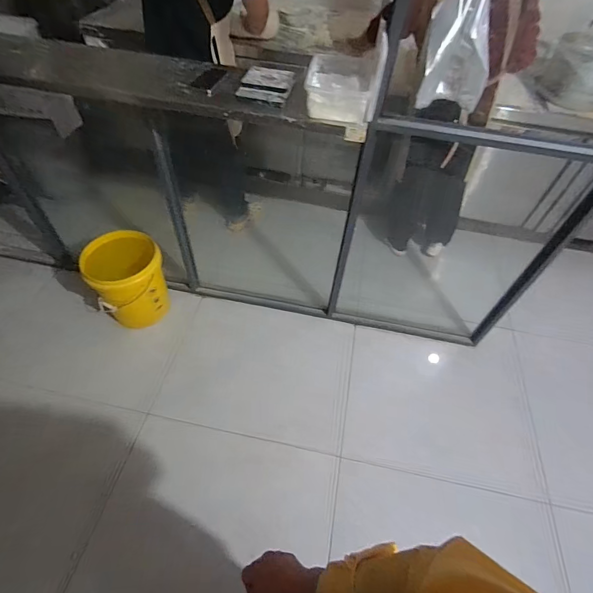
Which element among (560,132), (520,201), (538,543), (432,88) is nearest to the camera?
(432,88)

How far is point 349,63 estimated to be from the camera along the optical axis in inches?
38.93

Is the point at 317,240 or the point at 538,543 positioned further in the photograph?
the point at 317,240

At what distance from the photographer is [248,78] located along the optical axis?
1.014 meters

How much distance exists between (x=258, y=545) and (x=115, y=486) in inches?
22.74

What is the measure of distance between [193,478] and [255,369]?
532mm

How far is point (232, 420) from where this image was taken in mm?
1568

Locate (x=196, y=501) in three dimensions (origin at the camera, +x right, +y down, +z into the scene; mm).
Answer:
(-380, 782, 1344)

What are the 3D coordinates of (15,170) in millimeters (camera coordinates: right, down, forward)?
(-1656, -740, 2076)

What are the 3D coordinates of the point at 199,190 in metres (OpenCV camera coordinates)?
(-0.583, -0.640, 2.126)

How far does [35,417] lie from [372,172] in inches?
89.15

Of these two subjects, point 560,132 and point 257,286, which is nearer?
point 560,132

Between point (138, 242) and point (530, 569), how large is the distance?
200.5 cm

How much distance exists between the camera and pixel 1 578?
1.273 metres

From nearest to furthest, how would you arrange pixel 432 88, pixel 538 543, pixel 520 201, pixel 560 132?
pixel 432 88 → pixel 538 543 → pixel 560 132 → pixel 520 201

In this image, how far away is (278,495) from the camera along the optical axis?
133.0 centimetres

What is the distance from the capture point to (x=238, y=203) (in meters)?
2.183

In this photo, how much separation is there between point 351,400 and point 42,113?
7.397 feet

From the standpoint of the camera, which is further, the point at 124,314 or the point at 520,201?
the point at 520,201

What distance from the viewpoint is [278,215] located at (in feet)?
7.234

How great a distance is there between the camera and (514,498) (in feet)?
4.377

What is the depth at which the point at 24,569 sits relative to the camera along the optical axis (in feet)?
4.249

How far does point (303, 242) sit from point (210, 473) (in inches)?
53.60
